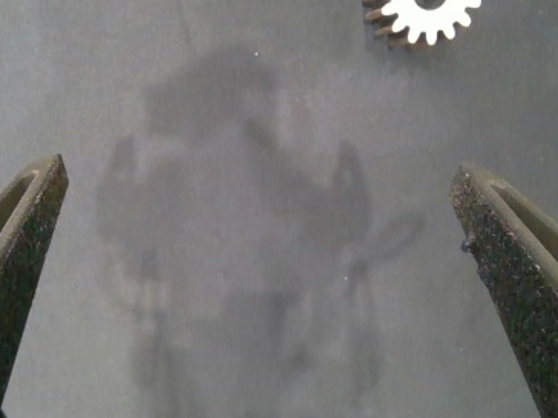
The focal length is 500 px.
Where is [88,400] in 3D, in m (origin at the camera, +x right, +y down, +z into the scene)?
(-0.105, 0.106, 0.266)

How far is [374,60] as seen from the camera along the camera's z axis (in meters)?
0.236

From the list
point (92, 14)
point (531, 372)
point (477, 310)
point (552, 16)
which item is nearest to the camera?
point (531, 372)

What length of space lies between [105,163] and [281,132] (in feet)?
0.284

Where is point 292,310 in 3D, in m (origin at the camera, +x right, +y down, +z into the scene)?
(0.006, 0.053, 0.266)

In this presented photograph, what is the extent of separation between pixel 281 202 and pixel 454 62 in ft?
0.343

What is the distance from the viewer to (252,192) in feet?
0.807

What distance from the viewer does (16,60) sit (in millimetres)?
214

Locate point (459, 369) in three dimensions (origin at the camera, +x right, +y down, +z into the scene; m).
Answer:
(0.096, 0.087, 0.287)

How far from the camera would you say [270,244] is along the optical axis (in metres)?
0.254

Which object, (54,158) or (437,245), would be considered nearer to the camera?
(54,158)

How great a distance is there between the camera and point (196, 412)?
27.5cm

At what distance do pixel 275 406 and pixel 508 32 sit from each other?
223mm

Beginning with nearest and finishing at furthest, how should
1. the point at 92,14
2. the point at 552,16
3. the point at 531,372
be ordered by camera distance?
the point at 531,372
the point at 92,14
the point at 552,16

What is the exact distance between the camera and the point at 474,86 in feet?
0.804

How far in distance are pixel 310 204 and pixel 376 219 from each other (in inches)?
1.36

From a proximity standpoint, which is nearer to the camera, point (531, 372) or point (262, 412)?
point (531, 372)

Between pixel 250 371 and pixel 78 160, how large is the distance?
0.472 ft

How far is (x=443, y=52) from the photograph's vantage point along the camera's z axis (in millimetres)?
239

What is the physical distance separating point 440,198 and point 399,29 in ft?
0.293

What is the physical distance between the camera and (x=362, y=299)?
0.881ft

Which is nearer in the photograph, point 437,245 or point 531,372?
point 531,372

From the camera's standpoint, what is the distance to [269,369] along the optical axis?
27.3 cm
